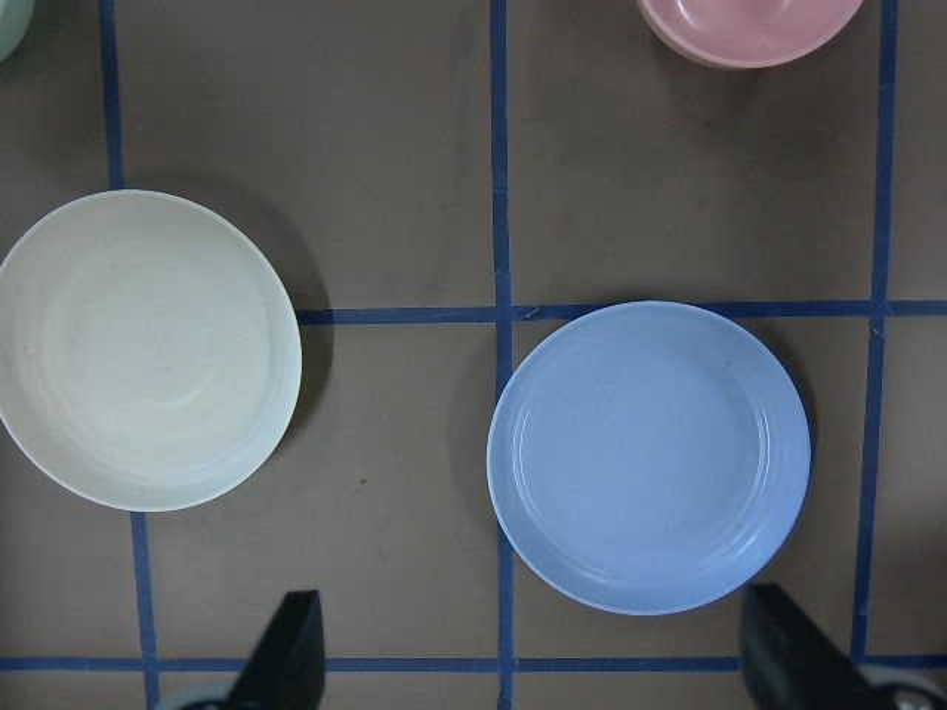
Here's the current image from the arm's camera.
Distance from the end of the fingers to the pink plate located at column 718, row 33, please. Answer in centimetres.
Answer:
Distance from the claw tips to the pink plate located at column 718, row 33 is estimated at 38.1 centimeters.
The blue plate located at column 648, row 443 is to the right of the end effector, true?
Answer:
Yes
What's the distance to the blue plate located at column 648, row 443 from the camera position in centimetres?
Answer:
The estimated depth of the blue plate located at column 648, row 443 from the camera is 44.9 centimeters.
